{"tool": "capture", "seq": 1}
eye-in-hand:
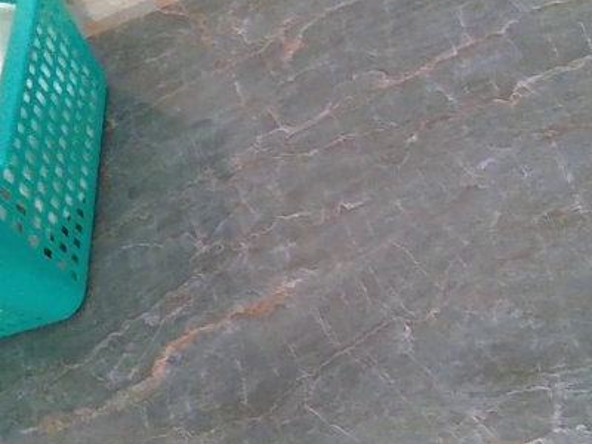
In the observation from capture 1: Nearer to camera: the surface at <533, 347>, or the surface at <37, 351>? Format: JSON {"answer": "surface at <533, 347>"}
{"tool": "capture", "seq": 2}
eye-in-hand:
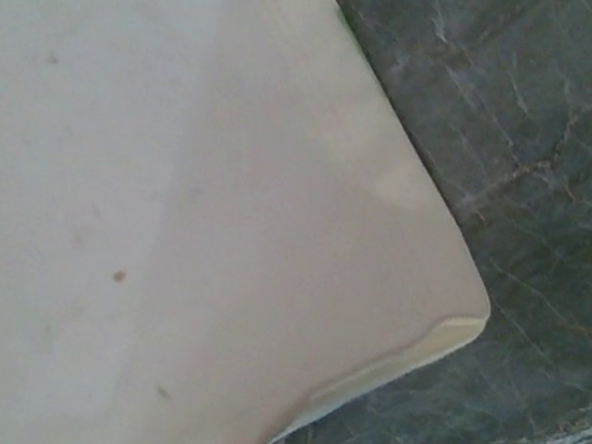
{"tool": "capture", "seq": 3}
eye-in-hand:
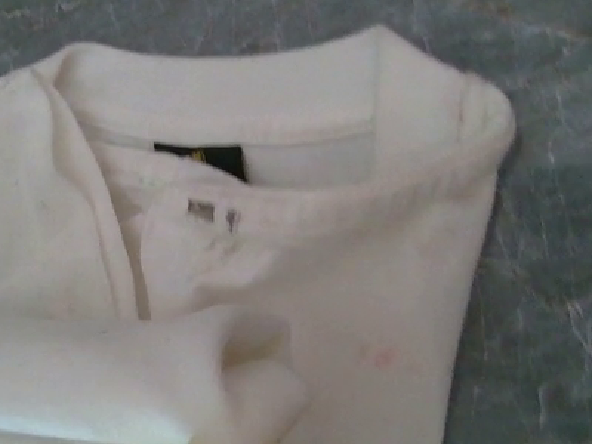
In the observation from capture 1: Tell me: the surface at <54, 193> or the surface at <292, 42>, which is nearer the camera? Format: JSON {"answer": "surface at <54, 193>"}
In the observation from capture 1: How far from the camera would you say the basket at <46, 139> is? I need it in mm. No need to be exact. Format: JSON {"answer_mm": 309}
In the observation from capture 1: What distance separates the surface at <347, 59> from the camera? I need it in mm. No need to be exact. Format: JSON {"answer_mm": 335}
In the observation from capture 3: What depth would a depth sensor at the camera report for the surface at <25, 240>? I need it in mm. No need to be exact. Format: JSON {"answer_mm": 216}
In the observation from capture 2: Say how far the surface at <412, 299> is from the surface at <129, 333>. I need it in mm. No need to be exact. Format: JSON {"answer_mm": 105}
